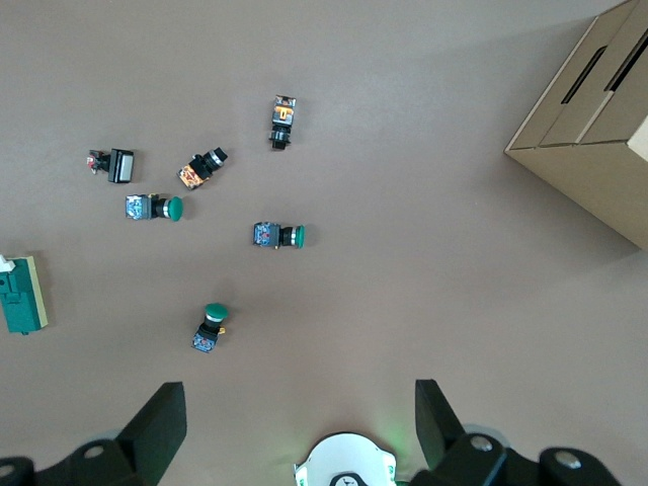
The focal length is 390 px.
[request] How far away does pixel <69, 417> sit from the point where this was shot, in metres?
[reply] 0.69 metres
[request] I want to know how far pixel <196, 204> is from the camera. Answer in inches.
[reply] 25 inches
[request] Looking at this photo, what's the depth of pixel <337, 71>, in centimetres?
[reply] 60 centimetres
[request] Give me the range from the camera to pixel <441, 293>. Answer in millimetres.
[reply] 675 millimetres
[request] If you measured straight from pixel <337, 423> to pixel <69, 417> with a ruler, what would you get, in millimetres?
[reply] 482 millimetres
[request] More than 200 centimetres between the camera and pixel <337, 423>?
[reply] No
